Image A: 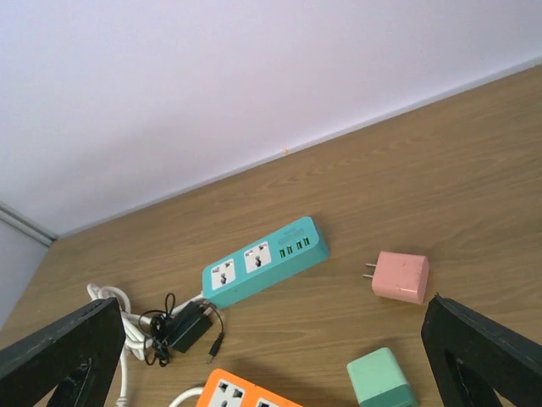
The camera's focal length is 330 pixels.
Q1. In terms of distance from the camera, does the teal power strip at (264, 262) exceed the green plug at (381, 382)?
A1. yes

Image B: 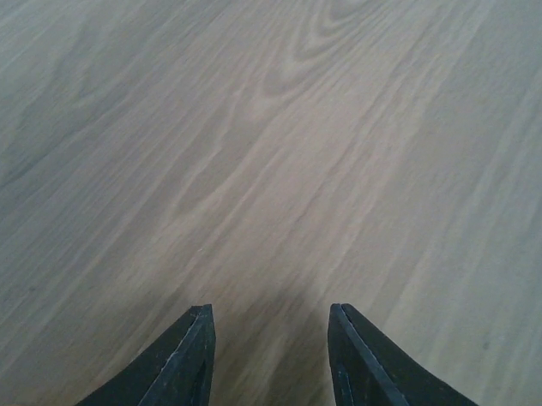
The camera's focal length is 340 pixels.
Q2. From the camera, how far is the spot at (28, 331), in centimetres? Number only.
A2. 10.0

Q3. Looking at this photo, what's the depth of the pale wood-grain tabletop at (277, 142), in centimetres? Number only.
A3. 12.6

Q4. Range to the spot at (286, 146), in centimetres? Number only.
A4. 12.6

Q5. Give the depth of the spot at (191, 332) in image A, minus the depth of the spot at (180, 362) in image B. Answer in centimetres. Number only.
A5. 32.1

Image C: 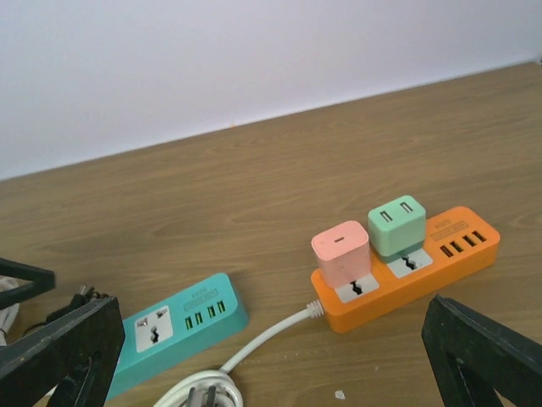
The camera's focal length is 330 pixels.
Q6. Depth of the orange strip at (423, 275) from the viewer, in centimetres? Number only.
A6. 26.4

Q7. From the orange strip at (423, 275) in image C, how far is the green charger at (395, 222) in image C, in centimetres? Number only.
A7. 5.2

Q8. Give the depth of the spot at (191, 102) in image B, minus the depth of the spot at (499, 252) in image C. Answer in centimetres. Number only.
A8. -16.3

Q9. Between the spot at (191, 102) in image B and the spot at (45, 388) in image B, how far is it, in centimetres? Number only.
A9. 10.5

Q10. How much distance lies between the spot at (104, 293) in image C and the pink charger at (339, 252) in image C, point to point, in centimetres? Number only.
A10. 28.5

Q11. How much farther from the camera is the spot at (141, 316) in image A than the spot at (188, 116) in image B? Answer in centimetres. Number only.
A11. 32.1

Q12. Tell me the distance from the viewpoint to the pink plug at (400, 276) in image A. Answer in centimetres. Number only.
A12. 30.3

